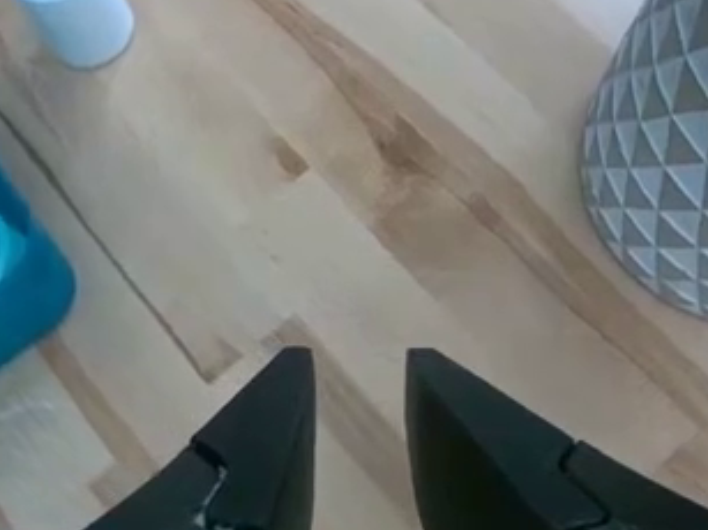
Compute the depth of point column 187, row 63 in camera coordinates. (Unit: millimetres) 325 millimetres
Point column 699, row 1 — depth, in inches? 7.7 inches
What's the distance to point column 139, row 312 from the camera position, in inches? 11.4 inches
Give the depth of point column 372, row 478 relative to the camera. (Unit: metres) 0.272 metres
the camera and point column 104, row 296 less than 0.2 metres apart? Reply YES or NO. NO
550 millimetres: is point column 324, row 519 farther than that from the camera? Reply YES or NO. NO
